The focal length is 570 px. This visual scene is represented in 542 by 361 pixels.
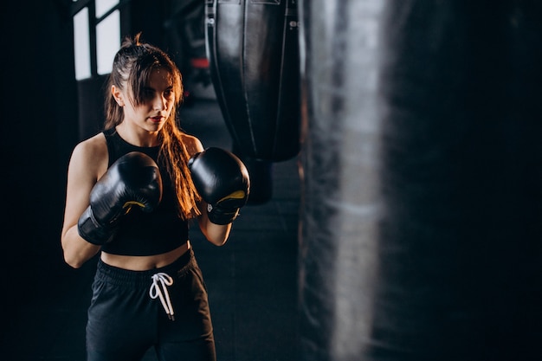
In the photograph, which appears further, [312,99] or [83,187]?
[83,187]

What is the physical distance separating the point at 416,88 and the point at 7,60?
2579mm

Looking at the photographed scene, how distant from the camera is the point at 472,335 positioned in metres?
0.88

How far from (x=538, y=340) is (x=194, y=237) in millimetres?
4040

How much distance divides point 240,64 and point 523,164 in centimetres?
189

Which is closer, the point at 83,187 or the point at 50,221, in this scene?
the point at 83,187

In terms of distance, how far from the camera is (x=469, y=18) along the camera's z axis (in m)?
0.81

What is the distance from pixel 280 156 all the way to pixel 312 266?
1.82 m

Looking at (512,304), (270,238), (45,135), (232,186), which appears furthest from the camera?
(270,238)

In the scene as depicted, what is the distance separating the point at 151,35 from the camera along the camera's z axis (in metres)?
8.52

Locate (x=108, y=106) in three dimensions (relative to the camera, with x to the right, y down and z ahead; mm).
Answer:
(-480, -218, 1688)

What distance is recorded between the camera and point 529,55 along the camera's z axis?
2.74 feet

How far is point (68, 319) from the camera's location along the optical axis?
122 inches

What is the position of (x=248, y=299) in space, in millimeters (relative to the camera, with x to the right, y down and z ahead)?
(-137, 741, 3537)

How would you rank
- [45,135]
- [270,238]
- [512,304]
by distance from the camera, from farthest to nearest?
1. [270,238]
2. [45,135]
3. [512,304]

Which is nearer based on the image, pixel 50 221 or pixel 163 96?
pixel 163 96

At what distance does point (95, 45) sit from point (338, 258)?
459cm

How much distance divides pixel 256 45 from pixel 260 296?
1.69m

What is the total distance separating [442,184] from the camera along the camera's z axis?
0.84 meters

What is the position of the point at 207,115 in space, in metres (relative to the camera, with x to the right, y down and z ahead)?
(-1.27, -1.30, 11.42)

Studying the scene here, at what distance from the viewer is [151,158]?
1462mm

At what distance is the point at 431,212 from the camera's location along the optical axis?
2.79ft

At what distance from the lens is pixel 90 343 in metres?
1.51
